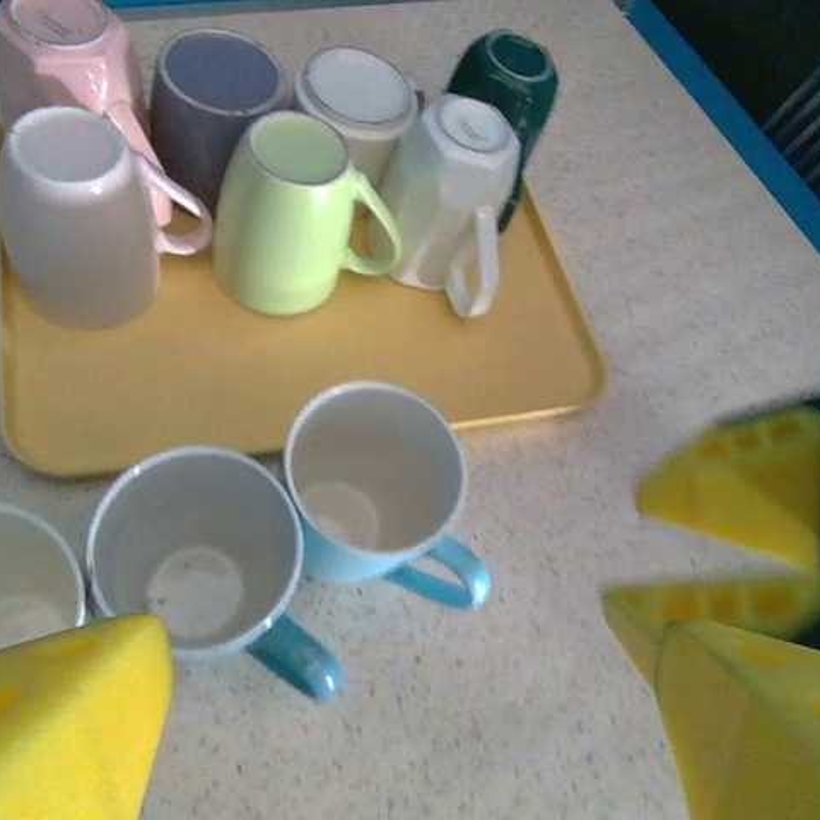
**Which way, left or right, should the lime-green mug near <291, 188> be dragged across the image to reach the pink mug near <58, 52>?**
left

**Which side of the pale blue-grey mug near <374, 460> are the gripper jaws on in the image, right or left?**
right

**Where is the pale blue-grey mug near <374, 460> relative to the white mug near <82, 234> in the image, left or right?**
right

